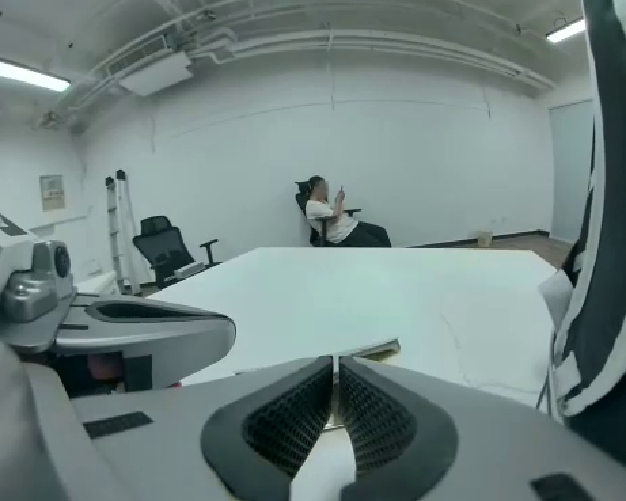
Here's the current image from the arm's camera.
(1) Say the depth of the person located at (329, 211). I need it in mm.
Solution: 2120 millimetres
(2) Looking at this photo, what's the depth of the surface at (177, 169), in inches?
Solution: 95.0 inches
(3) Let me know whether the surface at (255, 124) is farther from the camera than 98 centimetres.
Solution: yes
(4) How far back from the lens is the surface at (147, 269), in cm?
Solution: 279.5 centimetres
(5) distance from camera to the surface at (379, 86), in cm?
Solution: 215.7 centimetres
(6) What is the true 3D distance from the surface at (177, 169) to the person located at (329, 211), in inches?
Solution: 83.2 inches
